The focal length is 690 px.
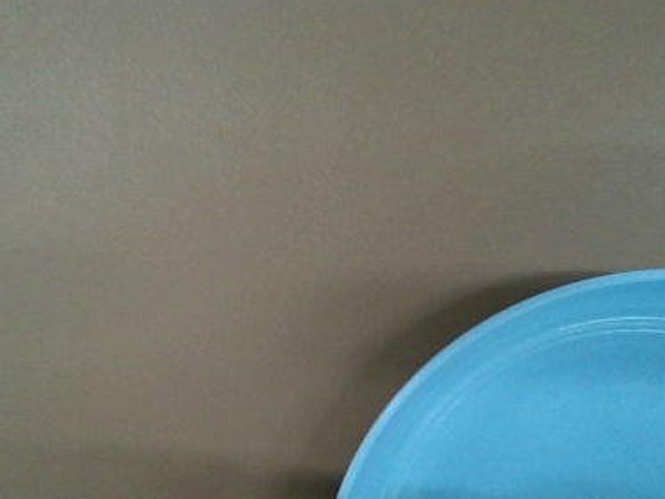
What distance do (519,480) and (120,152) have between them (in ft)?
0.56

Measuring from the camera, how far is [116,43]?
0.737ft

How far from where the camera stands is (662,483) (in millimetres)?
224

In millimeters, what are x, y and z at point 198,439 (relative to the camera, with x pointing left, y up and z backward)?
(46, -66, -232)

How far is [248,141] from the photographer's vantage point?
0.23m

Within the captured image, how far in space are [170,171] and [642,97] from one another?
0.15 metres

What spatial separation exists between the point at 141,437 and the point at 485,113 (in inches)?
6.18

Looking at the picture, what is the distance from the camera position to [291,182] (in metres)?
0.23

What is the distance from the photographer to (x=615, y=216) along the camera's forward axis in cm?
22.4

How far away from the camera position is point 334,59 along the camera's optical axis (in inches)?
8.80

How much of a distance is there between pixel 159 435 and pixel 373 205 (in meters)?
0.11

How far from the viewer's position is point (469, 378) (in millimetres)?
218

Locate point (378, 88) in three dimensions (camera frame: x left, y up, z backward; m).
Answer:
(-0.014, 0.050, -0.224)

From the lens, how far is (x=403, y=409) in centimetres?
21.1
